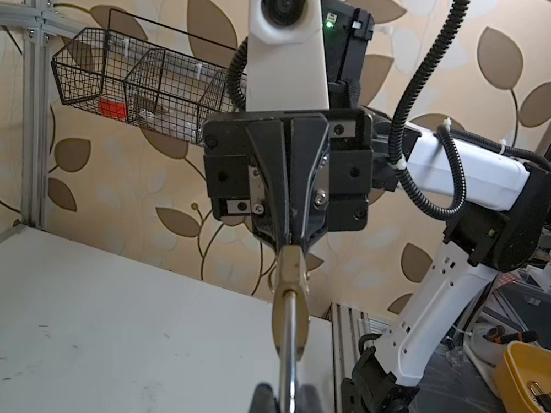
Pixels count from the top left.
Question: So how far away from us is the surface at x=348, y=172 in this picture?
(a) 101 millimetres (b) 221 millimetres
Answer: (b) 221 millimetres

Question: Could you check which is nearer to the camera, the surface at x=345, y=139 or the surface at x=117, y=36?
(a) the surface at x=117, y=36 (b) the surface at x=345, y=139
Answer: (b) the surface at x=345, y=139

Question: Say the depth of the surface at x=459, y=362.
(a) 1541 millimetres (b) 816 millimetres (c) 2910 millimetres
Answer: (b) 816 millimetres

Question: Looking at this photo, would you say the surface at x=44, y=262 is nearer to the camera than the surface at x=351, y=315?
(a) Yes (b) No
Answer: (a) Yes

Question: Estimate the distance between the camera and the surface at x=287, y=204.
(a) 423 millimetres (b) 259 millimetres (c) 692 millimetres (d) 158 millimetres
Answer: (d) 158 millimetres

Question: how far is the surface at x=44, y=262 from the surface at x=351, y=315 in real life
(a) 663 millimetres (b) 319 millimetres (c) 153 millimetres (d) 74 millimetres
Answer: (a) 663 millimetres

